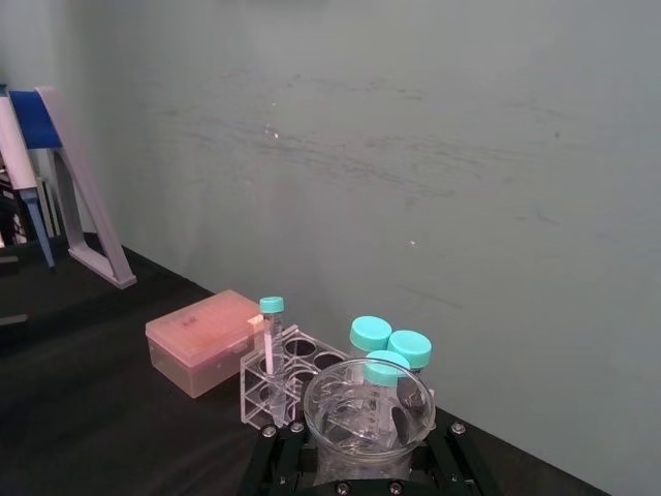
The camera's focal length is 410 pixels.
- the grey-and-blue pipette stand at pixel (84, 197) depth (from camera): 22.1 in
- lens-to-surface at (606, 213) distance: 21.3 in
- which farther the surface at (578, 272) vs the surface at (421, 244): The surface at (421, 244)
- more distant of the surface at (153, 150) / the surface at (82, 114): The surface at (82, 114)
- depth reading for the surface at (81, 55): 46.5 in
